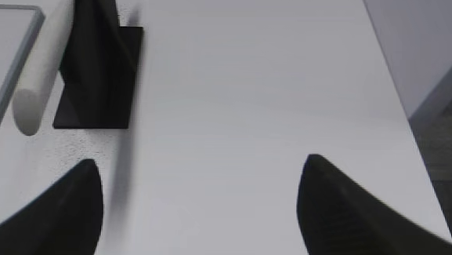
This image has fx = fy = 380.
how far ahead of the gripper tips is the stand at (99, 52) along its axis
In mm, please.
288 millimetres forward.

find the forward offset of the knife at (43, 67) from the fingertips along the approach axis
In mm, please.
Around 157 millimetres forward.

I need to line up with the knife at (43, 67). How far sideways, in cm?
Maybe 10.7 centimetres to the left.

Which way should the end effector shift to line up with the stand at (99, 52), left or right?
Looks like left.

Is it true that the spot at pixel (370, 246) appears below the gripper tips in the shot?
Yes.

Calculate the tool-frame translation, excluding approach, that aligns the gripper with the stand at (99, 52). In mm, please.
Move 101 millimetres to the left and 39 millimetres down.

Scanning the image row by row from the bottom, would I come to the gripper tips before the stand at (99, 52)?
Yes.

